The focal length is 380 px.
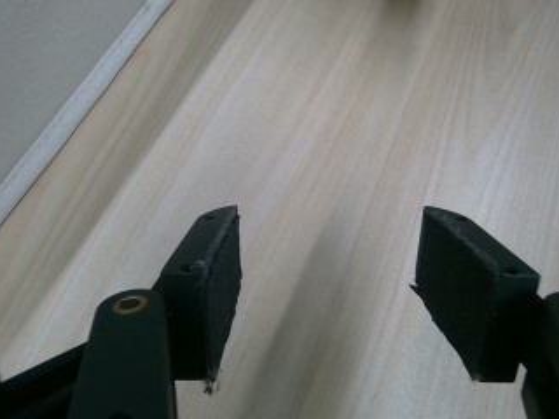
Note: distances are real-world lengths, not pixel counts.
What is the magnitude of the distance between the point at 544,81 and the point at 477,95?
0.04 meters

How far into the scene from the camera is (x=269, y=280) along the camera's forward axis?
0.510 feet

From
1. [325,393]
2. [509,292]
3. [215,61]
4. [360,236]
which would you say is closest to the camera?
[509,292]

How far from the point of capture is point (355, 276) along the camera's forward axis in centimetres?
15.6

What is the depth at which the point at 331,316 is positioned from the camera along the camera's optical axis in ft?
0.49

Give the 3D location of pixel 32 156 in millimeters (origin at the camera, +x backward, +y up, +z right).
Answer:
(-166, 23, -105)

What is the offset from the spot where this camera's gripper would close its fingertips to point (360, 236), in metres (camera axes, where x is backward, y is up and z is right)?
(-0.049, -0.004, 0.020)

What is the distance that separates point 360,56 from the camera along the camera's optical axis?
0.19 metres

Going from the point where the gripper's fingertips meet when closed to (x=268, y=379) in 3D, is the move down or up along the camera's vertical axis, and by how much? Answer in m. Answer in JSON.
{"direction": "down", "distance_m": 0.057}

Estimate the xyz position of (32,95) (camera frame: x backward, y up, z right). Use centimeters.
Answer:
(-15.4, 4.5, -9.8)

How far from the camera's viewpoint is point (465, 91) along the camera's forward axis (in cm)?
18.7

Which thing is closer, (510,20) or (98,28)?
(98,28)

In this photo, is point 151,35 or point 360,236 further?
point 151,35

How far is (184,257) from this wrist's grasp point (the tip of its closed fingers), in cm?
4.9

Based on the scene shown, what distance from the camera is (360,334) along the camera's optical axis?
148mm

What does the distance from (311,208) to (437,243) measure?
80 millimetres

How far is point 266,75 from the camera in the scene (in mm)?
189

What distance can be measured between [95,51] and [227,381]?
0.507 ft

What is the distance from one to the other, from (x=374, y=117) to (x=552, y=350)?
139 millimetres

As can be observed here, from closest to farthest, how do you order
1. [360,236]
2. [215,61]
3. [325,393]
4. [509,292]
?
[509,292] → [325,393] → [360,236] → [215,61]

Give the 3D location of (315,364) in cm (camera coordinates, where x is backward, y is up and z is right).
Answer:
(-14.5, -5.9, 1.4)

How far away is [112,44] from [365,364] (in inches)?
7.22

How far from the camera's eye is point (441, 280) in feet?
0.29

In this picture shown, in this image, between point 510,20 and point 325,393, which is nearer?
point 325,393

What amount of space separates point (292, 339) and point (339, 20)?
0.540ft

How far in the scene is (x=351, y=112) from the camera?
0.18 m

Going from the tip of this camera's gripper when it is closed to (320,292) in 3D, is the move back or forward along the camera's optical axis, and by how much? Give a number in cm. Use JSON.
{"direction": "forward", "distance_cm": 4.1}
